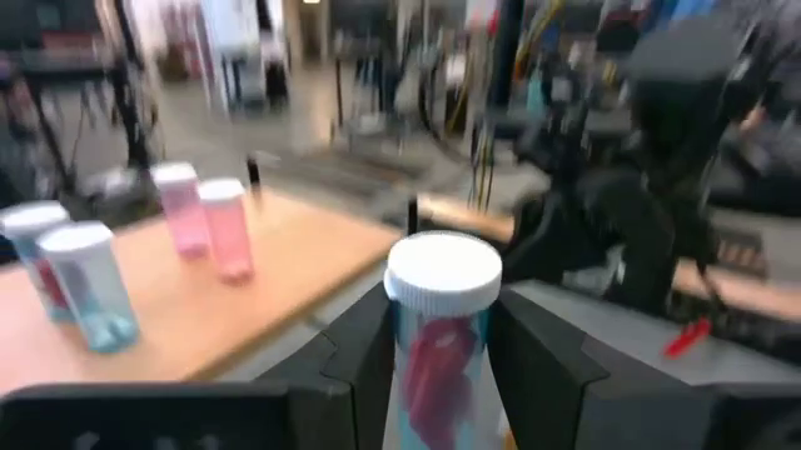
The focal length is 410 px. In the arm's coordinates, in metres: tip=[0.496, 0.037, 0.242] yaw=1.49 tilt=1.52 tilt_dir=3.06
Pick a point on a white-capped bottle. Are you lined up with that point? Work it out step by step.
White-capped bottle: pixel (441, 331)
Where the gripper would land if lowered vertically: (441, 299)
Offset right in the image ≈ -0.002 m
Offset up in the image ≈ -0.021 m
Image right, in the arm's axes = (cos(yaw), sin(yaw)) = (cos(1.49), sin(1.49)) = (0.081, 0.997)
Image up, in the arm's axes = (-sin(yaw), cos(yaw)) = (-0.997, 0.081)
Move = offset right * image right + offset up * image up = -0.002 * (0.081, 0.997) + (-0.021) * (-0.997, 0.081) = (0.021, -0.004) m
Target = tip + move = (0.496, 0.037) + (0.021, -0.004) = (0.517, 0.033) m
Distance to move = sqrt(0.021^2 + (-0.004)^2) = 0.021 m
Lined up (within 0.02 m)? 0.021 >= 0.02, so no
